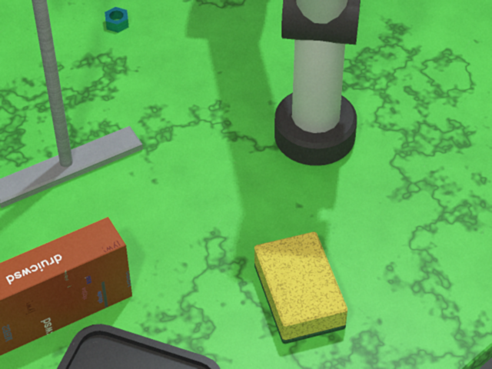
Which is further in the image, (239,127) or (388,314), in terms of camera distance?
(239,127)

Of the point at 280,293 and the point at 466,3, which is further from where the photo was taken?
the point at 466,3

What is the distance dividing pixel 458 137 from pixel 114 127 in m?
0.365

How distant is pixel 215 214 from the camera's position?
1318 millimetres

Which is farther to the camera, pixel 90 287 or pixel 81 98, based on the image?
pixel 81 98

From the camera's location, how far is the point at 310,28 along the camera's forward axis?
1220mm

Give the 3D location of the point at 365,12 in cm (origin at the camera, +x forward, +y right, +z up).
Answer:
(150.7, 13.8, 19.8)

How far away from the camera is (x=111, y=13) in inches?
58.64

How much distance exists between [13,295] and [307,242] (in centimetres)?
28.5

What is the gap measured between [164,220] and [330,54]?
23.5cm

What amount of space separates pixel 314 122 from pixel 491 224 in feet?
0.671

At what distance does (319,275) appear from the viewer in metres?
1.230

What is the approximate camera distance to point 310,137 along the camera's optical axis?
1.338 m

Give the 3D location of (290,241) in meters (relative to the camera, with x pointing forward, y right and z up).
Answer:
(1.256, 0.042, -0.054)

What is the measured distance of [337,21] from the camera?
3.976 feet

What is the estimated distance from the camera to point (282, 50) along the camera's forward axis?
1468mm

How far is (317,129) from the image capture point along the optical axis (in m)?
1.338

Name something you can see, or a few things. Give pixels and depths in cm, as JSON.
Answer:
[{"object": "sponge", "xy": [300, 287], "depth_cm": 122.1}]
